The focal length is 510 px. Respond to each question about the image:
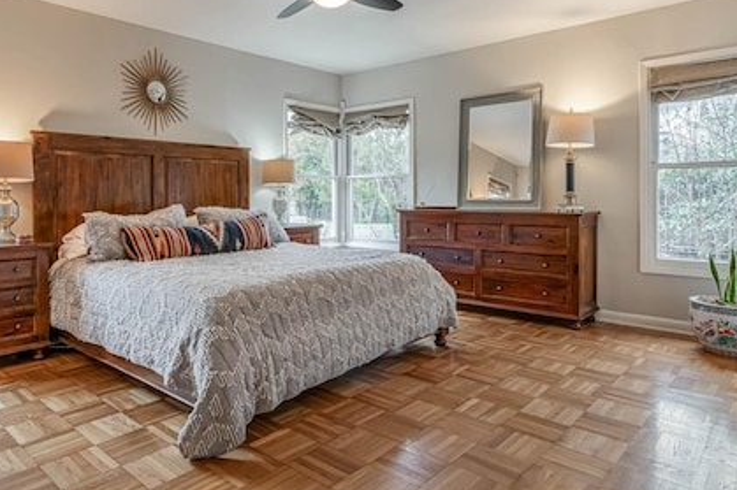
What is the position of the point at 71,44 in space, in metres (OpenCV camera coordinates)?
(-2.37, -1.60, 3.64)

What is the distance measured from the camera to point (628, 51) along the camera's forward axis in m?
4.47

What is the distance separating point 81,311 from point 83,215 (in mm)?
956

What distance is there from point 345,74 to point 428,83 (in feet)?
3.88

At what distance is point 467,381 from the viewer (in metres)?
3.16

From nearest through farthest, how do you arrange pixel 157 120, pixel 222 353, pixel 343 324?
pixel 222 353, pixel 343 324, pixel 157 120

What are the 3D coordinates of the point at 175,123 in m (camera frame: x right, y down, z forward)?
(-1.81, -1.13, 4.44)

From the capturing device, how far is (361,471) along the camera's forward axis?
2132mm

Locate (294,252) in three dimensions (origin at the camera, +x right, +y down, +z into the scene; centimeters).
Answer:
(-58, 5, 383)

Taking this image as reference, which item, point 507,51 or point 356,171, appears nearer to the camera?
point 507,51

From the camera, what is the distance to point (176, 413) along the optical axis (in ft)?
8.38

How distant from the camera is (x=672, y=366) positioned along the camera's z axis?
3.60 m

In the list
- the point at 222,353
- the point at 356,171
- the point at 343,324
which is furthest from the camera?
the point at 356,171

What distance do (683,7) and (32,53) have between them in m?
5.05

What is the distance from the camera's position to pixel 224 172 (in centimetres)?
479

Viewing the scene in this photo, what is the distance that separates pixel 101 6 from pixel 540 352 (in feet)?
13.8

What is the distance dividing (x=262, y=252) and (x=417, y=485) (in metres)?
2.22

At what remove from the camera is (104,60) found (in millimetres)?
3873

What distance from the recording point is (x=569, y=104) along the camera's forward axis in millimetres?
4782

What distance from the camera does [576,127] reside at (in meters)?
4.40

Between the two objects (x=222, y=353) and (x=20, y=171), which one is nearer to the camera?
(x=222, y=353)

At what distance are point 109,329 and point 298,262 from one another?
1199mm

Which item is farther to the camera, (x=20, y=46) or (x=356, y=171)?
(x=356, y=171)
